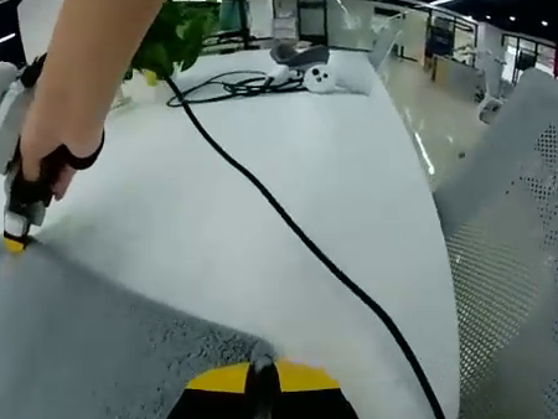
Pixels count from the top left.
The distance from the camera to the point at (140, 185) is 25.5 centimetres.
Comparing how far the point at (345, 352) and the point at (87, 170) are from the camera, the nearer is the point at (345, 352).
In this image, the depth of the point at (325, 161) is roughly 27.1 centimetres.
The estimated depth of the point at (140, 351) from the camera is 11.2 centimetres.
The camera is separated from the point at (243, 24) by 148.6 centimetres.
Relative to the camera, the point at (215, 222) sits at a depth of 20.3 centimetres.
